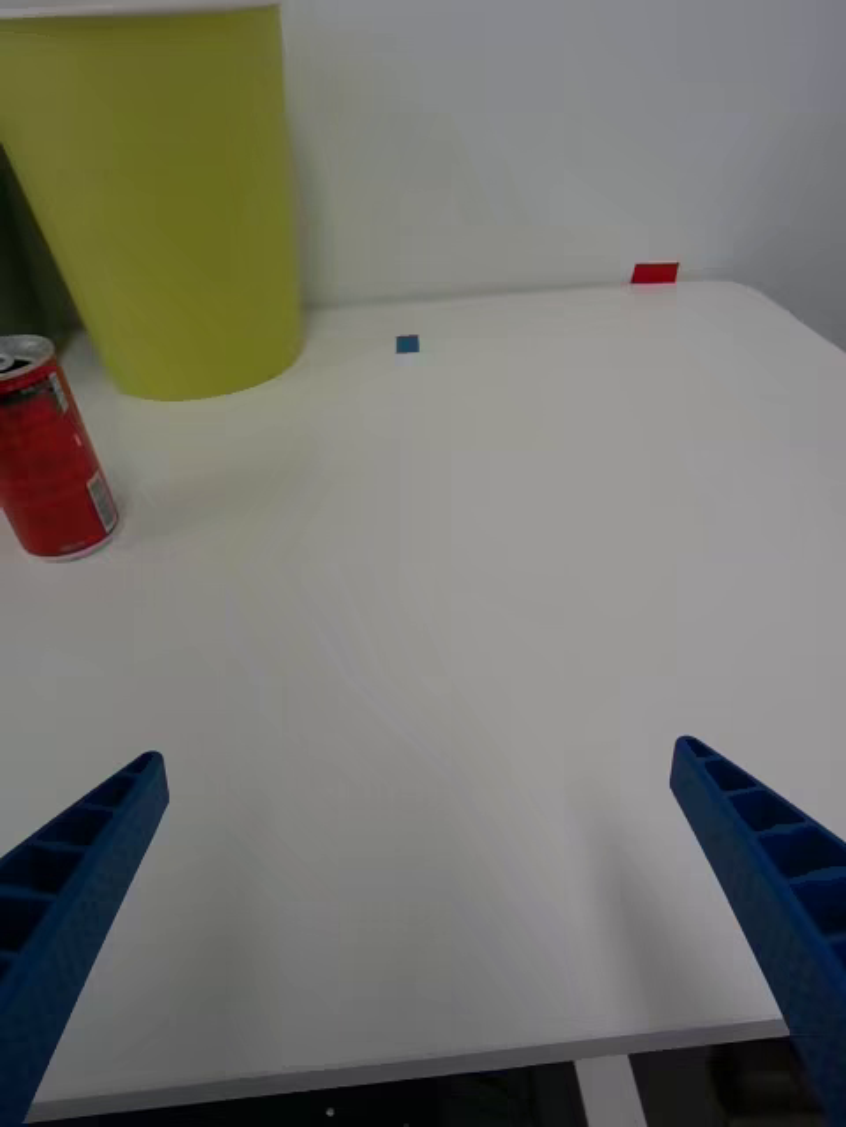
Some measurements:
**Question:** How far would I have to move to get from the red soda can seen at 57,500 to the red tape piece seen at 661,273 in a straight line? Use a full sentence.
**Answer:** The 3D distance between the red soda can seen at 57,500 and the red tape piece seen at 661,273 comes to 59.0 centimetres.

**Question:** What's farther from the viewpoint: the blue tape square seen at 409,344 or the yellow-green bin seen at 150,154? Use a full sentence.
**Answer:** From the camera's viewpoint, the farther of the blue tape square seen at 409,344 and the yellow-green bin seen at 150,154 is the blue tape square.

